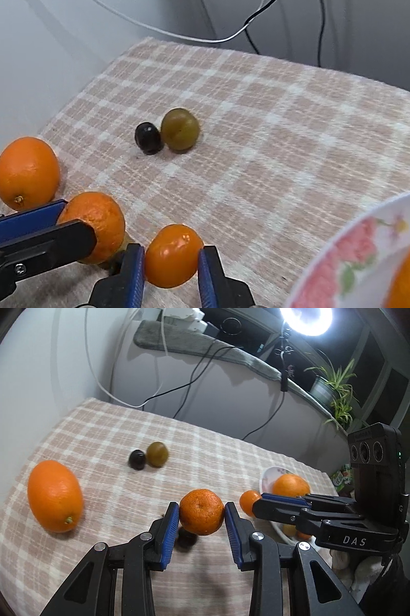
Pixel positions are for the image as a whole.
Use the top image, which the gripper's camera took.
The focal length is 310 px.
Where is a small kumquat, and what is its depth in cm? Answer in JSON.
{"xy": [171, 256], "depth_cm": 12.7}
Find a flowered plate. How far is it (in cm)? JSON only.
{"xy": [340, 256], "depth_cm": 13.0}
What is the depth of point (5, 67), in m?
0.324
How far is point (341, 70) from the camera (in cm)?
40.2
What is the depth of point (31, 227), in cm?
16.8
